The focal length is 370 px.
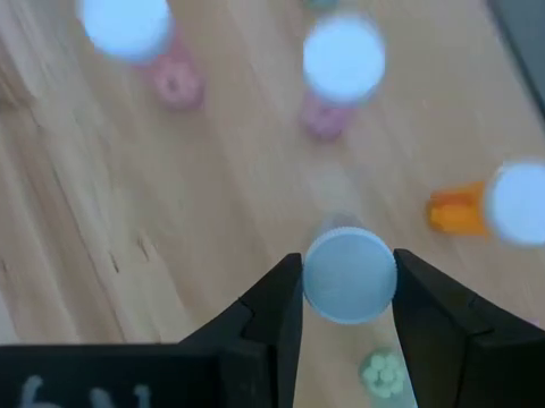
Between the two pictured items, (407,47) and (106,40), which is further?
(407,47)

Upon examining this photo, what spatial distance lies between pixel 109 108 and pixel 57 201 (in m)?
0.09

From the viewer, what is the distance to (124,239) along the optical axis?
325mm

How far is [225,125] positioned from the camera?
0.589ft

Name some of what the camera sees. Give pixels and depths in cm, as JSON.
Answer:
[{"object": "small white-capped bottle", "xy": [350, 275], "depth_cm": 9.4}]

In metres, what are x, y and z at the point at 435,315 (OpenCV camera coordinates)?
(0.033, 0.022, 0.070)

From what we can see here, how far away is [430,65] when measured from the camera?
0.18m

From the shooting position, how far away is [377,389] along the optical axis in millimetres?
160

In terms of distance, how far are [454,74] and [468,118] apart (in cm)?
2.4

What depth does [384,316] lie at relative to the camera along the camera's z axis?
16.9cm

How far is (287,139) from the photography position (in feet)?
0.58

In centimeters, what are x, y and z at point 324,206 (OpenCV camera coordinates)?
(2.5, 0.1, 17.5)

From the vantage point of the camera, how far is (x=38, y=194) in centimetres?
33.1

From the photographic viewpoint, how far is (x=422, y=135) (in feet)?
0.58

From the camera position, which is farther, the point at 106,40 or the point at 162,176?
the point at 162,176

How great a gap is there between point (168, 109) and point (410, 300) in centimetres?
14.4

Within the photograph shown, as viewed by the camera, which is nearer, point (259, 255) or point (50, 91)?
point (259, 255)

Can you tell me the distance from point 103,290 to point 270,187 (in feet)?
0.72
